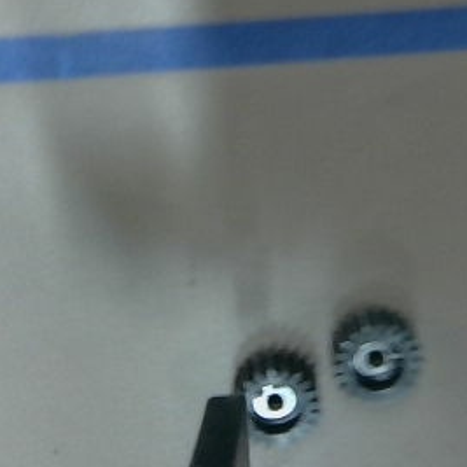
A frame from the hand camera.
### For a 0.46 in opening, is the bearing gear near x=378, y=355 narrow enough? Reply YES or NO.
NO

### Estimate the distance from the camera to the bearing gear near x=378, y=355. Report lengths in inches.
8.5 in

